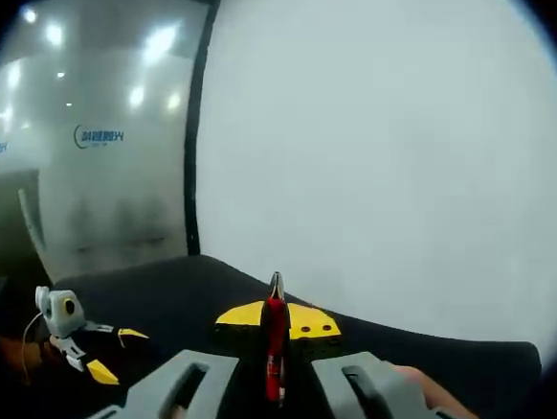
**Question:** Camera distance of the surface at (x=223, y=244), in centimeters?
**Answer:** From where the picture was taken, the surface at (x=223, y=244) is about 72 cm away.

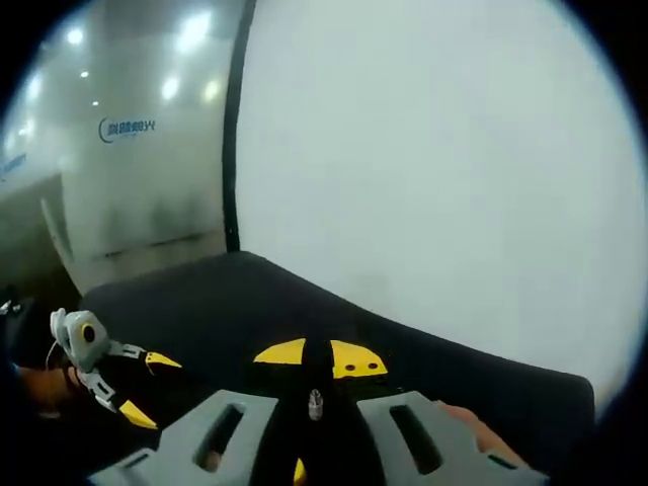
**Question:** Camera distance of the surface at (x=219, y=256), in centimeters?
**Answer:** From where the picture was taken, the surface at (x=219, y=256) is about 74 cm away.

